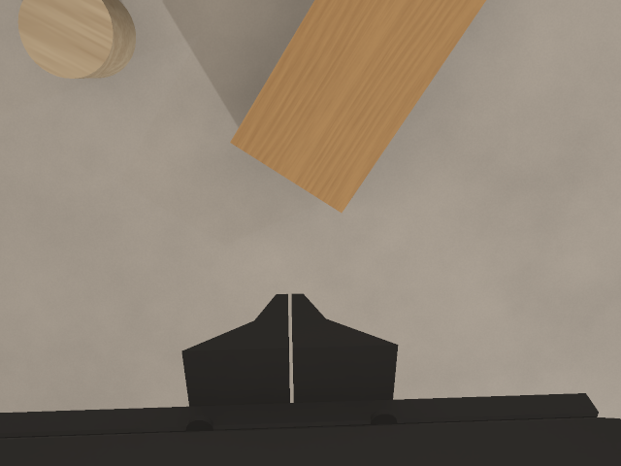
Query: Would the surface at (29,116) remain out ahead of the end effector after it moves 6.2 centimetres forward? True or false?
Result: true
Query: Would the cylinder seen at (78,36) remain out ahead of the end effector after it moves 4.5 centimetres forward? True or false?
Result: true
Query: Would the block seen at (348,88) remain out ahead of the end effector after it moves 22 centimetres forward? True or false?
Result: false
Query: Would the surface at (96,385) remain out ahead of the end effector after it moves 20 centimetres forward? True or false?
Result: false
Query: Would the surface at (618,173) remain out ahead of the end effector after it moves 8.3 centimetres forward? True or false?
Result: true
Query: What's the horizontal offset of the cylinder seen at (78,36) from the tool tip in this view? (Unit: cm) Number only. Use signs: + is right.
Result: -8.0
